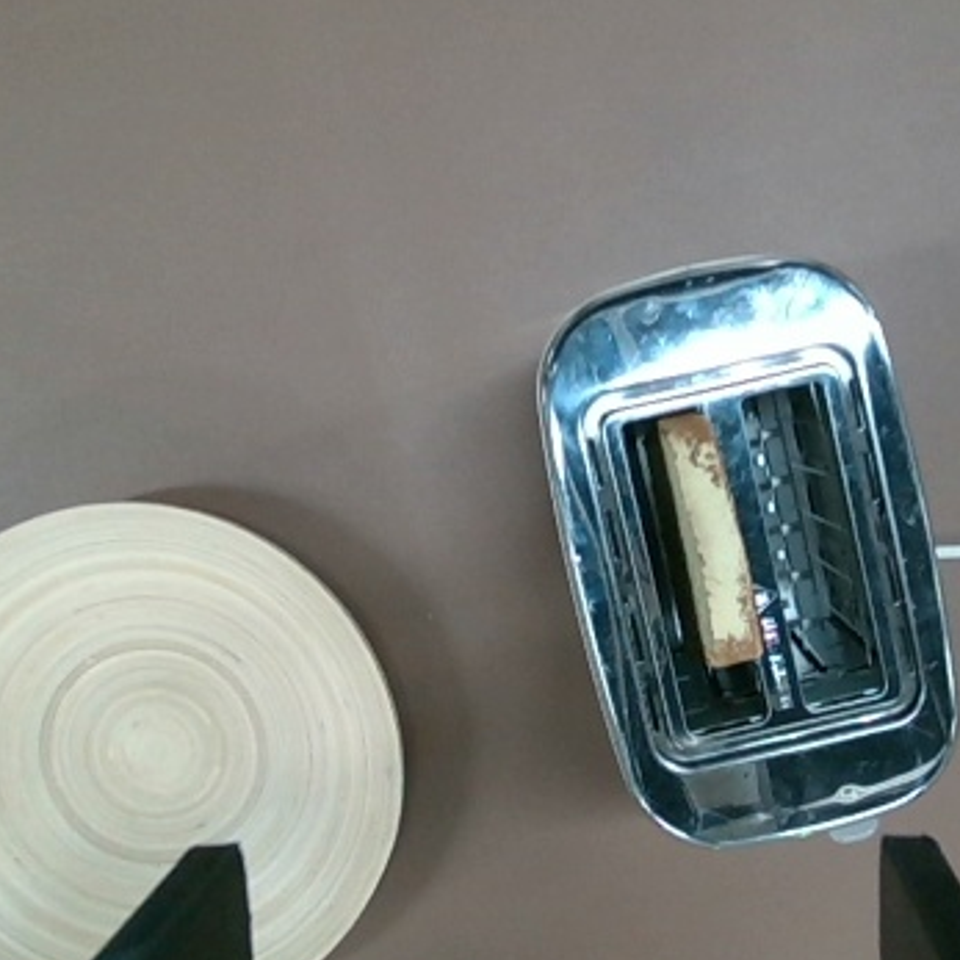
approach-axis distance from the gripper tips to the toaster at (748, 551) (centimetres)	32.1
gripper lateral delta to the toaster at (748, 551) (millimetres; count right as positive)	64
